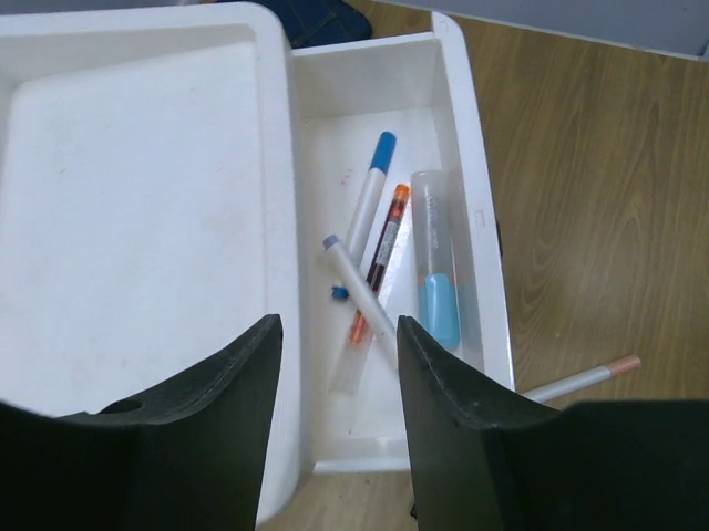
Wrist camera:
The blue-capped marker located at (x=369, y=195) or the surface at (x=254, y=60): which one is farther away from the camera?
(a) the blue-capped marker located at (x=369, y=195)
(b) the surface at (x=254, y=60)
a

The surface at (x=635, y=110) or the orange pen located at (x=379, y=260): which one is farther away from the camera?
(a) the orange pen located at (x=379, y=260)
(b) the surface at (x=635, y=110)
b

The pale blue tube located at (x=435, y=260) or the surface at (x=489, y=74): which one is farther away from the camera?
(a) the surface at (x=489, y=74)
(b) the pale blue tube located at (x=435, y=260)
a

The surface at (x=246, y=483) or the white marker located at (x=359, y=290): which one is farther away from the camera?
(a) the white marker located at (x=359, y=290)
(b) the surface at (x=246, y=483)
a

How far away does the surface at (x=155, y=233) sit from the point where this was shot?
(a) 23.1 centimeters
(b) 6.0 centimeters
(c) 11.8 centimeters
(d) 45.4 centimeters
a

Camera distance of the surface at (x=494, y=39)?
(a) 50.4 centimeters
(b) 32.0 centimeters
a

